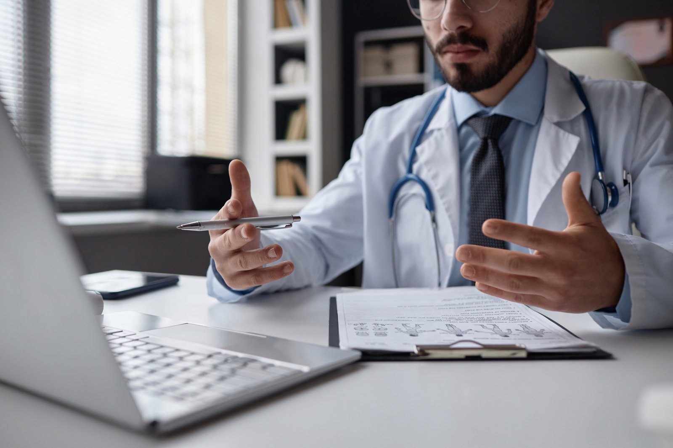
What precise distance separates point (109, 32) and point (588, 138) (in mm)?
2325

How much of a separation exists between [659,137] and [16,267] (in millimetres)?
1206

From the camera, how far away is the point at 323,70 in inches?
131

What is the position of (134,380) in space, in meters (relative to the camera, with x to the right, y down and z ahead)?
(-0.17, 0.13, 0.43)

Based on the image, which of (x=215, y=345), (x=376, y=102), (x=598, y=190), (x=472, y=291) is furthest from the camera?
(x=376, y=102)

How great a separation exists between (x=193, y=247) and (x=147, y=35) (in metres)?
1.21

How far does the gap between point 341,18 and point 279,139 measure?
1.18 meters

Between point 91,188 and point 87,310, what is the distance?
239 cm

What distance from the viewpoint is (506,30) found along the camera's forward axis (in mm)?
1251

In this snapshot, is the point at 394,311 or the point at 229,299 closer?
the point at 394,311

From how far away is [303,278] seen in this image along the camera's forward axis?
103cm

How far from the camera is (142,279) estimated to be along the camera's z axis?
3.39 ft

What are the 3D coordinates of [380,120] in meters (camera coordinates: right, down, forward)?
(0.12, -0.28, 1.42)

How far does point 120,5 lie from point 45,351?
2.71 metres

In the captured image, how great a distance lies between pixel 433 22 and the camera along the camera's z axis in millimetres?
1269

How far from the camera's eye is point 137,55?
274 centimetres

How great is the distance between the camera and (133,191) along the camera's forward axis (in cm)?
272

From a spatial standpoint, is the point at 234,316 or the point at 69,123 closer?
the point at 234,316

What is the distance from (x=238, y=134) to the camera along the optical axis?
3471 mm

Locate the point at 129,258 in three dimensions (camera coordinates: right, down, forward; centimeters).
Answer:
(-84, 14, 212)

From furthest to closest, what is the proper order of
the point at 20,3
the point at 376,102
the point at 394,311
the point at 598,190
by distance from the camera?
the point at 376,102, the point at 20,3, the point at 598,190, the point at 394,311

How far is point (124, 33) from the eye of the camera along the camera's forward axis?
2.66m
